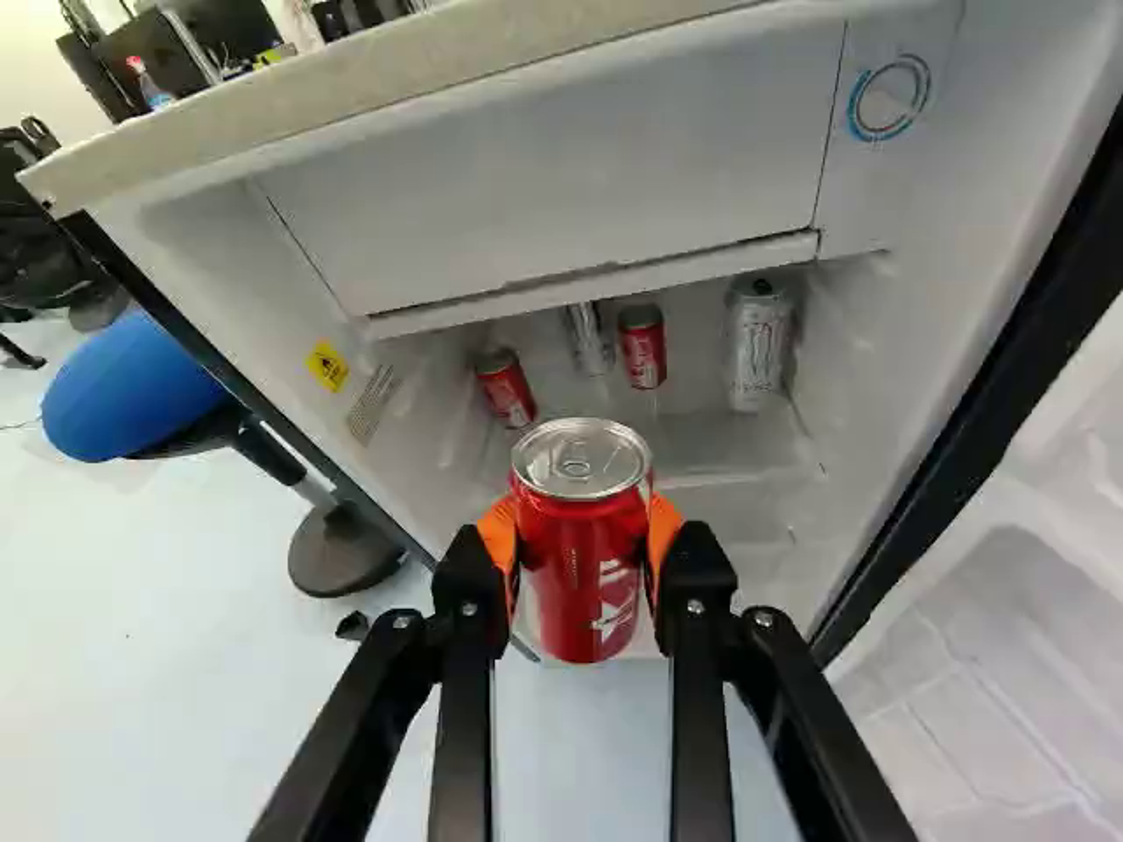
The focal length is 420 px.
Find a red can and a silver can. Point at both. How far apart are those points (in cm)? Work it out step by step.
Red can: at (579, 469), depth ≈ 17.9 cm
Silver can: at (758, 302), depth ≈ 42.0 cm
Offset across the image ≈ 23.4 cm
Depth offset = 42.0 - 17.9 = 24.1 cm
Distance = √(offset across the image² + depth offset²) = √(23.4² + 24.1²) = 33.6 cm
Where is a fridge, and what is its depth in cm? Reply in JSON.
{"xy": [388, 202], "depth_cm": 24.9}
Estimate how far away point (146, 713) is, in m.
0.846
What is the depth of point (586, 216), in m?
0.253
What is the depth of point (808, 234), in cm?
26.8
